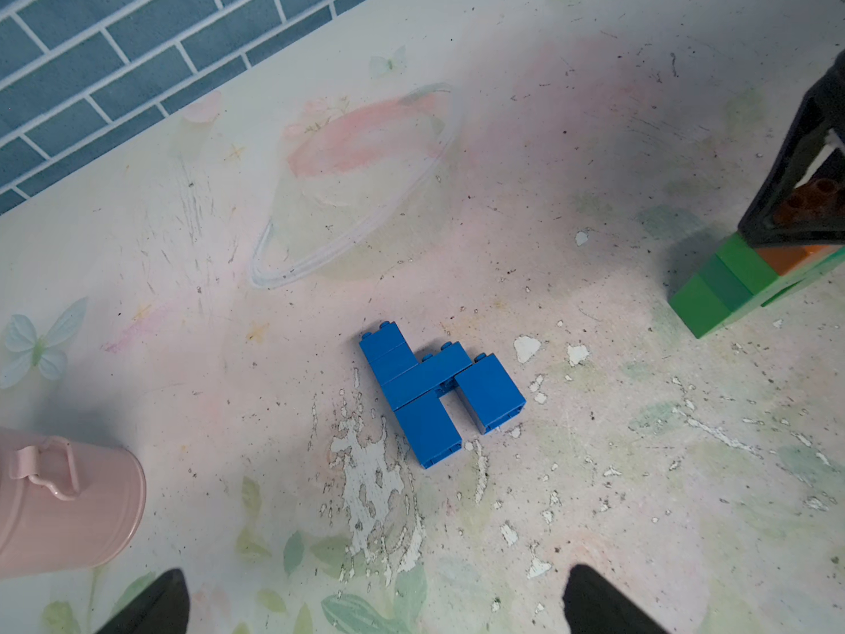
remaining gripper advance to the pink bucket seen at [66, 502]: 12.5 cm.
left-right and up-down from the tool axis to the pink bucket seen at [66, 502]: Left: 20.6 cm, then down: 11.0 cm.
